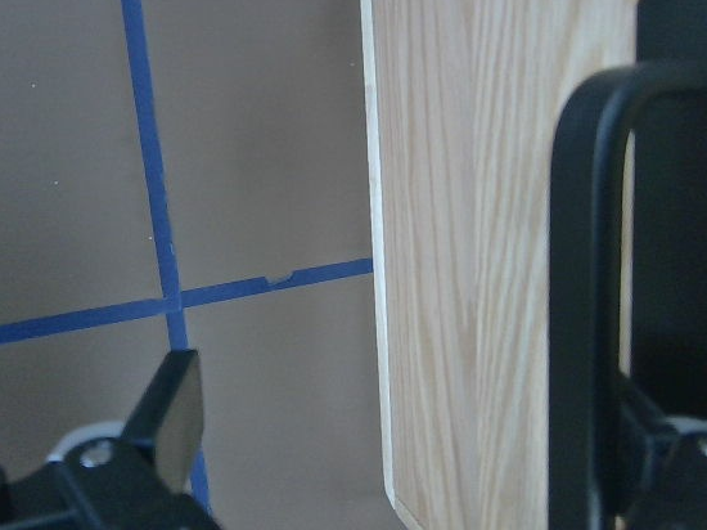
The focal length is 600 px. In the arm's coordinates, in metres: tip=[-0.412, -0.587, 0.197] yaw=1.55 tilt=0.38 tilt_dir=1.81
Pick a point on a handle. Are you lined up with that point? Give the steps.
Handle: at (582, 300)
Spot straight below the gripper: (240, 252)
Gap right in the picture ≈ 0.017 m
Gap up in the picture ≈ 0.028 m (as if seen from straight overhead; perspective puts the point's pixel below the landing spot)
Picture right, in the arm's axes = (cos(yaw), sin(yaw)) = (cos(1.55), sin(1.55)) = (0.021, 1.000)
Picture up, in the arm's axes = (-sin(yaw), cos(yaw)) = (-1.000, 0.021)
Move = gap right · picture right + gap up · picture up = 0.017 · (0.021, 1.000) + 0.028 · (-1.000, 0.021) = (-0.028, 0.018) m
New position = tip + move = (-0.412, -0.587) + (-0.028, 0.018) = (-0.440, -0.569) m
Distance to move = √((-0.028)² + 0.018²) = 0.033 m
Lined up (within 0.02 m)? 0.033 ≥ 0.02, so no
